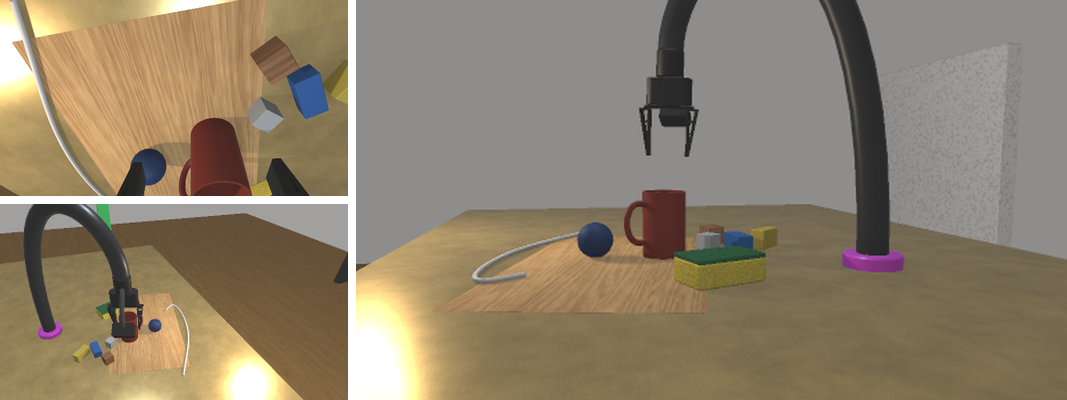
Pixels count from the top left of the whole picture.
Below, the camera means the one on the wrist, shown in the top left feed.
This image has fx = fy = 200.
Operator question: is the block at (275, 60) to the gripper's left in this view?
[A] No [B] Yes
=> A
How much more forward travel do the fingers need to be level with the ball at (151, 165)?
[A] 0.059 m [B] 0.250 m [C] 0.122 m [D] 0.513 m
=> C
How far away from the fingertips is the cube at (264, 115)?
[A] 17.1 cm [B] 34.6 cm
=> A
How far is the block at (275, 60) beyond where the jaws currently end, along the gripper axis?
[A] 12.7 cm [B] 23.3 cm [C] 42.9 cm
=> A
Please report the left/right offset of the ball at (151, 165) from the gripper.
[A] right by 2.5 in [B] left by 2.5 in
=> B
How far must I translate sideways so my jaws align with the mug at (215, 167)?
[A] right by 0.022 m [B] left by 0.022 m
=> A
